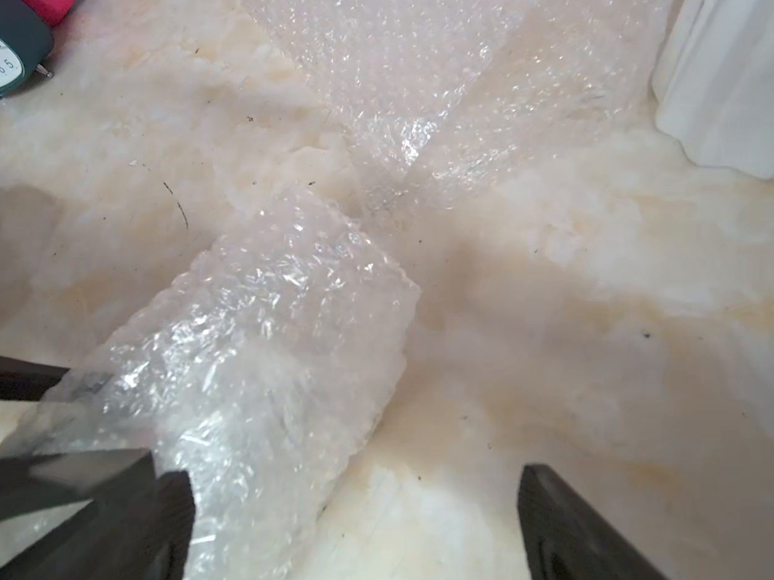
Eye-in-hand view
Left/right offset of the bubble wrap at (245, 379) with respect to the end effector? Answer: Left 1.4 in.
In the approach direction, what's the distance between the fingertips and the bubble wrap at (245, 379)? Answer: 1.8 in.
